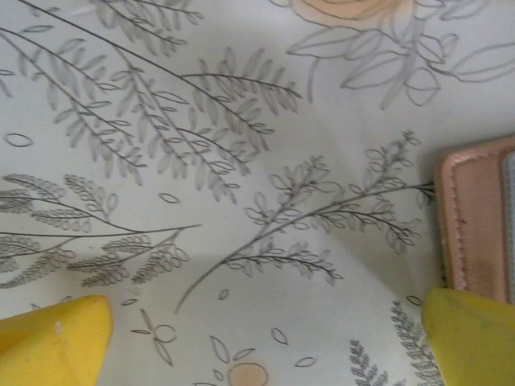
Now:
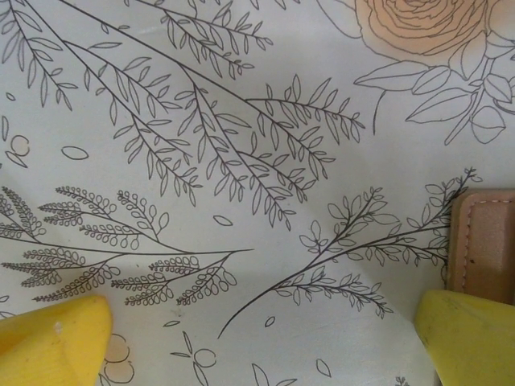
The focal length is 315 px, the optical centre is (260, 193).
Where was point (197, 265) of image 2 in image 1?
[149, 244]
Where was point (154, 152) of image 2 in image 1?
[96, 134]
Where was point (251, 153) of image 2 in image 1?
[191, 130]
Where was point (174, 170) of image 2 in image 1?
[117, 151]
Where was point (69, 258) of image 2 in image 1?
[24, 245]
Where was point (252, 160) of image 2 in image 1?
[192, 136]
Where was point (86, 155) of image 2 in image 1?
[29, 142]
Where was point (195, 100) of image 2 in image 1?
[131, 79]
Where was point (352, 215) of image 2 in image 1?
[295, 185]
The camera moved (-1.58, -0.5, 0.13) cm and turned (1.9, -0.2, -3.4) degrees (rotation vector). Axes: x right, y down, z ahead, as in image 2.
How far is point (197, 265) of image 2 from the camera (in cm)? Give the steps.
Same point in image 1: (149, 244)
Lens distortion: small
Corrected for the turn = (149, 244) rotated by (-1.9, 0.2, 3.4) degrees = (146, 248)
Parallax in x = 146 - 197 = -51 px
Pixels from centre = 146 - 260 = -114 px
Depth = (focal length * move right - pixels from centre * move ahead) / parallax = (315 * (-1.58) - (-114) * 0.13) / (-51) = (-497.7 - (-14.82)) / (-51) = -482.88 / (-51) = 9.5 cm
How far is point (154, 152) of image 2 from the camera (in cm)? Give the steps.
Same point in image 1: (96, 134)
Lens distortion: small
Corrected for the turn = (96, 134) rotated by (-1.9, 0.2, 3.4) degrees = (102, 135)
Parallax in x = 102 - 154 = -52 px
Pixels from centre = 102 - 260 = -158 px
Depth = (focal length * move right - pixels from centre * move ahead) / parallax = (315 * (-1.58) - (-158) * 0.13) / (-52) = (-497.7 - (-20.54)) / (-52) = -477.16 / (-52) = 9.2 cm
